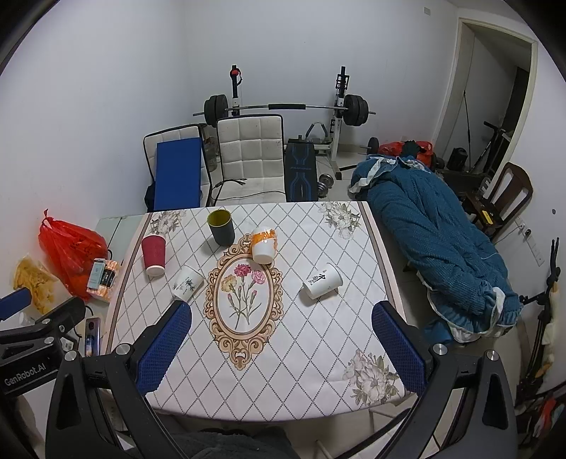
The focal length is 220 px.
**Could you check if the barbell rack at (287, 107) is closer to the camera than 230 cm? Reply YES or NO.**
YES

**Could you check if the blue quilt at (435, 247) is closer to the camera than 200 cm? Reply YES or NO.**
YES

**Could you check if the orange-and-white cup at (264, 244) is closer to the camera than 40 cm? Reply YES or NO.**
NO

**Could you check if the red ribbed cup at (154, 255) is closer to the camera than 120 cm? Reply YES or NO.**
YES

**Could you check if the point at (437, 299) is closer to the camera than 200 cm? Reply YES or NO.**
YES

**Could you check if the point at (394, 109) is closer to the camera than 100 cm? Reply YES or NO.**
NO

